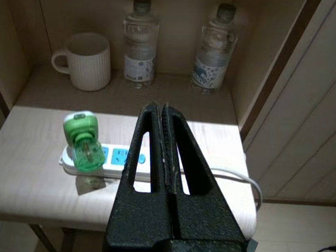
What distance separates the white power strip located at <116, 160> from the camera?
44.6 centimetres
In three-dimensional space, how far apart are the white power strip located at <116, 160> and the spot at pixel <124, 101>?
18.8 centimetres
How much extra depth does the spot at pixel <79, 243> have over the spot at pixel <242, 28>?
44.7 centimetres
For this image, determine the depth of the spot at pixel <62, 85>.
60.2 centimetres
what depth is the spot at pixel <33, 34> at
57.8 centimetres
